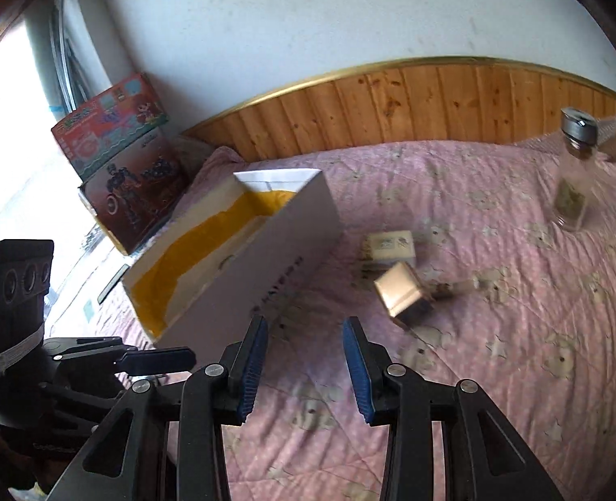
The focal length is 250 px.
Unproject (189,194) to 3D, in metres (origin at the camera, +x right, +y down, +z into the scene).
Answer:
(-0.434, -0.210, 0.834)

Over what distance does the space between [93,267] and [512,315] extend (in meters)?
4.955

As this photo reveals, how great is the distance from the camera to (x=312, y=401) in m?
0.230

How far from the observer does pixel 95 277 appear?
2.551 ft

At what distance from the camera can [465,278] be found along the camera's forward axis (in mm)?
268

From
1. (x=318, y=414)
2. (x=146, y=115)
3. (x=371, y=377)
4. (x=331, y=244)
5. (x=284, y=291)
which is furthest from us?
(x=146, y=115)

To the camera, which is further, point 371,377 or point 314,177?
point 314,177

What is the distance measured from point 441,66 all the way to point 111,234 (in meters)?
1.112

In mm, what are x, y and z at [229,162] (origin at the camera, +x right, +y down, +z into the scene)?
(-304, -345, 895)

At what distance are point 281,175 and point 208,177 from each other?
598 millimetres

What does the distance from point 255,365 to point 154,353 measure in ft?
0.312

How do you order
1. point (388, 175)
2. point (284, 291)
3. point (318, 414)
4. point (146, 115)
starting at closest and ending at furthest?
point (318, 414), point (284, 291), point (388, 175), point (146, 115)

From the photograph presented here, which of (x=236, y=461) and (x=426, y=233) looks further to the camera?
(x=426, y=233)

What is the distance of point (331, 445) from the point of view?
187mm

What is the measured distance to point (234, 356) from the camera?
9.3 centimetres

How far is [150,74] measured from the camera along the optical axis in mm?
723

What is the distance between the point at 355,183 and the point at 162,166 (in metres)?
0.820

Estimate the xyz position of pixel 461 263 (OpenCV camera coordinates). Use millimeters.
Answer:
(203, 16, 287)

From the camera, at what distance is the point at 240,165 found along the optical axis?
0.892 metres

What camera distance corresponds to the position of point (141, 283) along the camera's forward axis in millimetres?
363

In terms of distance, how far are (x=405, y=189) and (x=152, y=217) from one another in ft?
2.952

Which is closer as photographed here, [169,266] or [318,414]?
[318,414]

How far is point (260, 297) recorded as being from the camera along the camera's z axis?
289 millimetres
